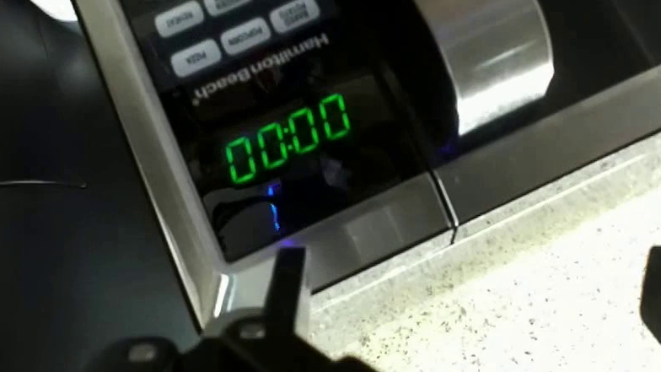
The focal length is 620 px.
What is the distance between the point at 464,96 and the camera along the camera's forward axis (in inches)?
7.25

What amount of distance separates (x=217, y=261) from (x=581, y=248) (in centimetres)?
44.2

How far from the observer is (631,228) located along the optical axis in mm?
545

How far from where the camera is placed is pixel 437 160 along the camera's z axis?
199 mm

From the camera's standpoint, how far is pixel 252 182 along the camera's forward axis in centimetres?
19.7

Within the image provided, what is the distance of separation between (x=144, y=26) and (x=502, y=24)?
0.117 m

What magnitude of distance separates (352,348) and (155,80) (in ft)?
1.271

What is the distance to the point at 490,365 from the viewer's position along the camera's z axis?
524 mm

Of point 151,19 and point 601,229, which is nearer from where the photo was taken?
point 151,19

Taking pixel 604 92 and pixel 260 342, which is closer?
pixel 260 342

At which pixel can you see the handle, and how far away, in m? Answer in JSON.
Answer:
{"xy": [487, 23], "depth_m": 0.181}

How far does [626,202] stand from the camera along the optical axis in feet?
1.814

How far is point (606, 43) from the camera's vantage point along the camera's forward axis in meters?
0.206

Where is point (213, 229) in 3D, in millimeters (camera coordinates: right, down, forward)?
(-36, 13, 192)

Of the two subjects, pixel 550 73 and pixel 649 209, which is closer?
pixel 550 73

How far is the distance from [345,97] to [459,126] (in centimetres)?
3.9

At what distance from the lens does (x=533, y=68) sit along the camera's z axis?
18.7 centimetres

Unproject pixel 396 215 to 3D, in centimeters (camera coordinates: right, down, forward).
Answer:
(2.1, 0.9, 19.6)
